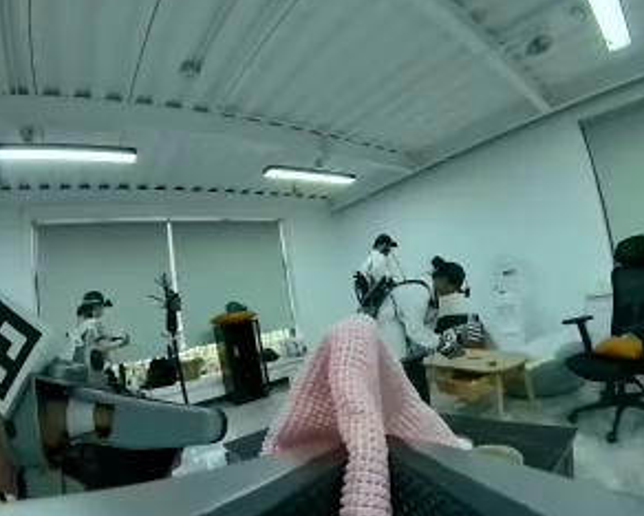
front-most of the surface at (223,331), the surface at (565,415):
The surface at (565,415)
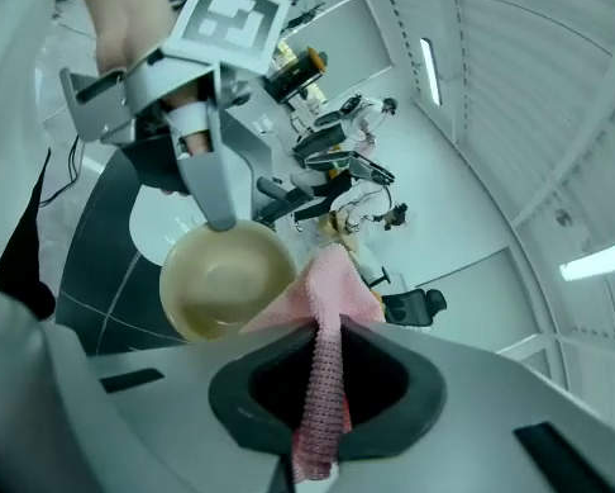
front-most of the surface at (470,86), the surface at (495,254):
The surface at (470,86)
